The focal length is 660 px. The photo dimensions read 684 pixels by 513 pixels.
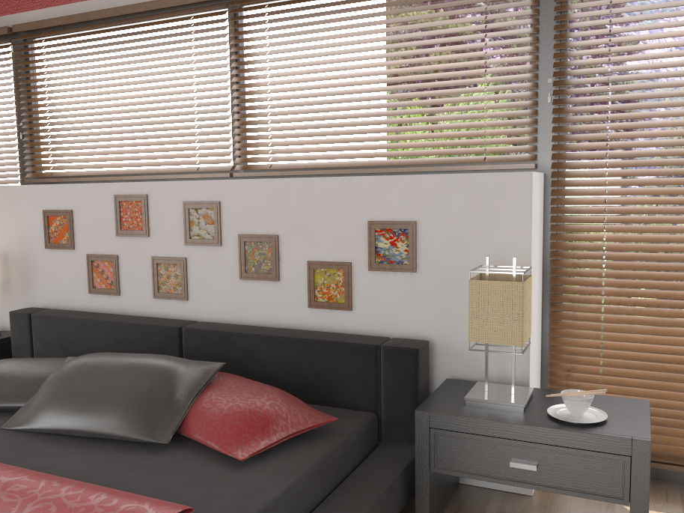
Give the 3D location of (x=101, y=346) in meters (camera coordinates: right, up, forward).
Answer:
(-1.12, -0.42, 3.07)

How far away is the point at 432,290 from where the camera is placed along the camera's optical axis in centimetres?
258

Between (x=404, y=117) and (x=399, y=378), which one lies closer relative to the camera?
(x=399, y=378)

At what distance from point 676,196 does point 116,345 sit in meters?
2.43

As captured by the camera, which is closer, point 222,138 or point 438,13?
point 438,13

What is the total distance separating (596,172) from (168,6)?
2162 millimetres

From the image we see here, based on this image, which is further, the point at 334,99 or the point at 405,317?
the point at 334,99

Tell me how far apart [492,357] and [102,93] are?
2437 mm

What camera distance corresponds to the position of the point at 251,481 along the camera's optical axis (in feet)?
6.32

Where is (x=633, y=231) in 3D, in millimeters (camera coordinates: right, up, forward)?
(1096, 96, 2525)

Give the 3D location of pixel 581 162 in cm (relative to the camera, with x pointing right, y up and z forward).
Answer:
(93, 36, 259)

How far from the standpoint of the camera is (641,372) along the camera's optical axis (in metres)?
2.58

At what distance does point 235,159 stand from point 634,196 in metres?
1.80

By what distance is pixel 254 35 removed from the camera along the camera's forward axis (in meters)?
3.17

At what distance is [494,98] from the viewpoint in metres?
2.69

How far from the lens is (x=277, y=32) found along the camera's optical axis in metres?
3.12

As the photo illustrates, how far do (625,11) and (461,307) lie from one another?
1.24 metres

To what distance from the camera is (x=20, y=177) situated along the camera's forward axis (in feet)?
12.7

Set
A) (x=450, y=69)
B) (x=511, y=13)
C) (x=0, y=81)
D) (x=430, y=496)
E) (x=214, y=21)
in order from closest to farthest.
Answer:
(x=430, y=496) < (x=511, y=13) < (x=450, y=69) < (x=214, y=21) < (x=0, y=81)

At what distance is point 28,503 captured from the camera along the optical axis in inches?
67.9

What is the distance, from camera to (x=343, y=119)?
303 cm

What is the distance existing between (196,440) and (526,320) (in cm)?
116

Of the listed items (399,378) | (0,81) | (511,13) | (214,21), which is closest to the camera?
(399,378)
